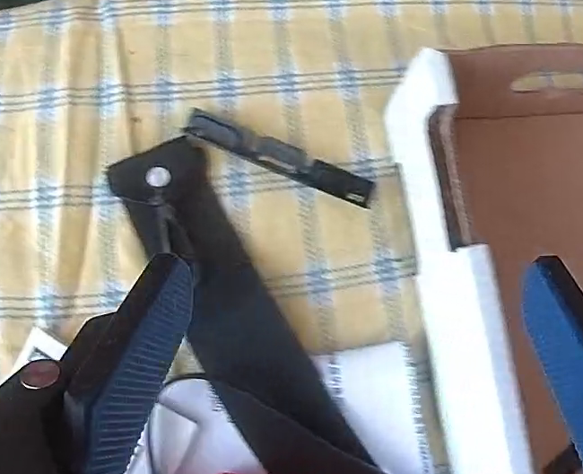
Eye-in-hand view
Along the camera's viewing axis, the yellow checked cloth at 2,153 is 228 millimeters out.
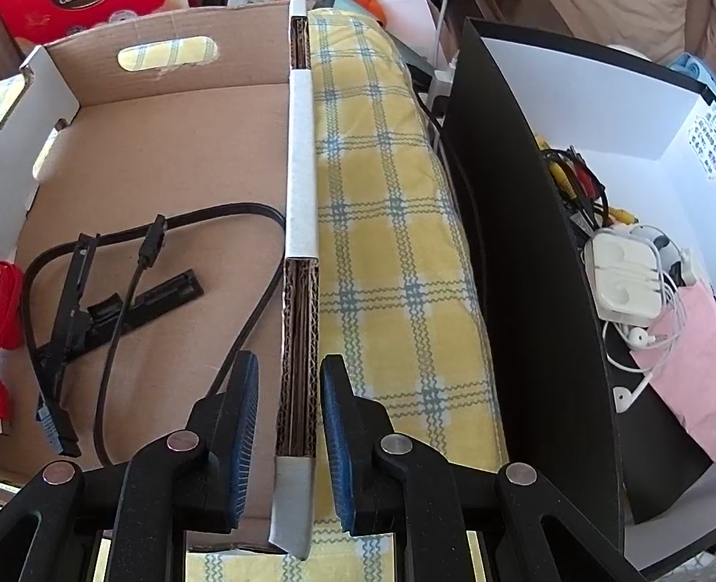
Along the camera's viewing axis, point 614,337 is 231 millimeters out.
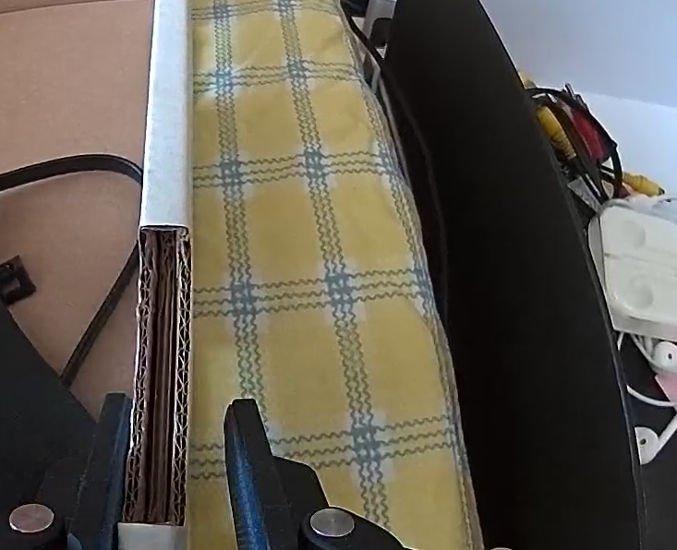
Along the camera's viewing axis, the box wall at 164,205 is 104 millimeters out.
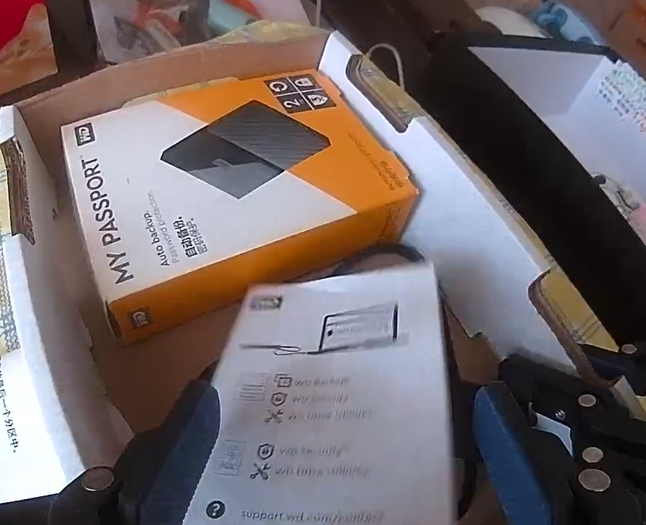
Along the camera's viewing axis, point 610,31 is 1070 millimeters out.
